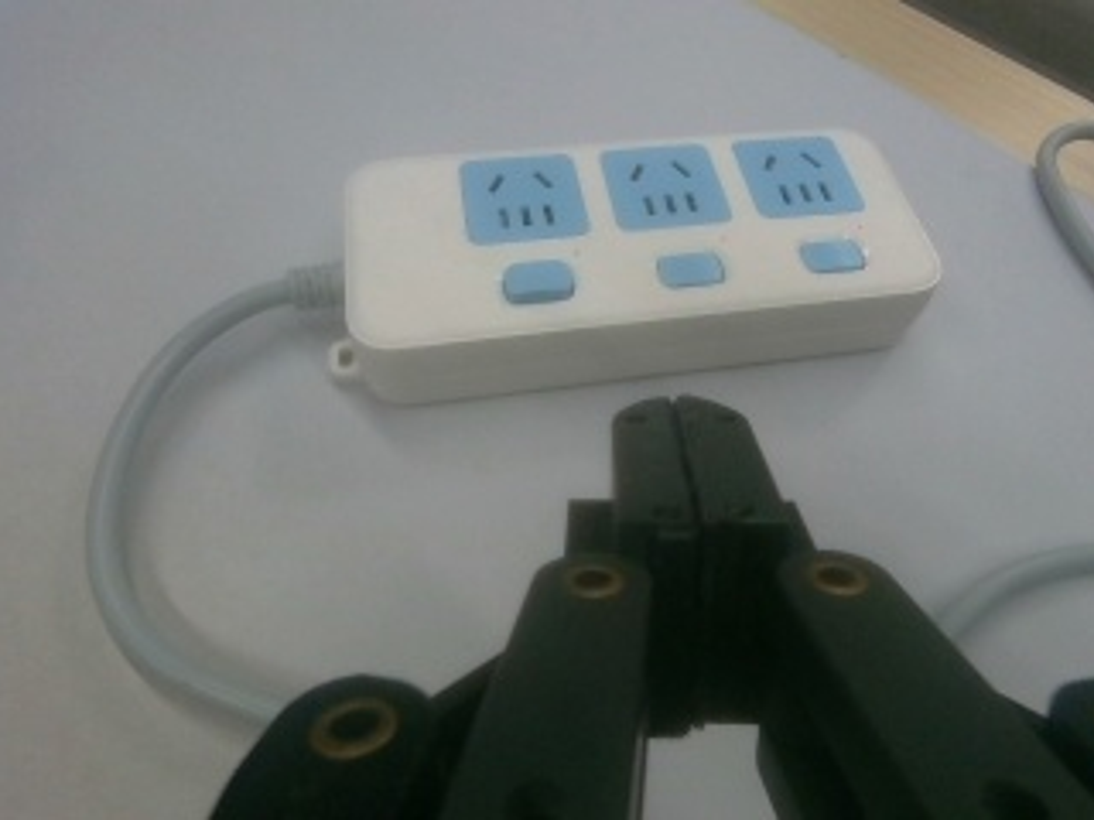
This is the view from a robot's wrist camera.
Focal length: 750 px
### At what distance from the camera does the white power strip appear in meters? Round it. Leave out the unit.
0.20

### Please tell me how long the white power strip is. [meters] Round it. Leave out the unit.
0.16

